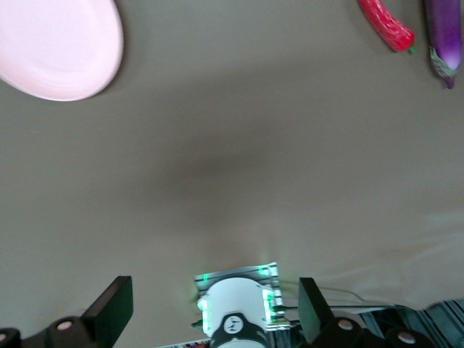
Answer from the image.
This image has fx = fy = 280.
Considering only the image, should the red chili pepper be slid left or right to align with the gripper?
=> left
i want the pink plate at column 61, row 45 where the red chili pepper at column 399, row 36 is. how far left/right, up/down and forward/back in camera terms? Answer in millimeters.
=> right 484 mm / up 15 mm / forward 5 mm
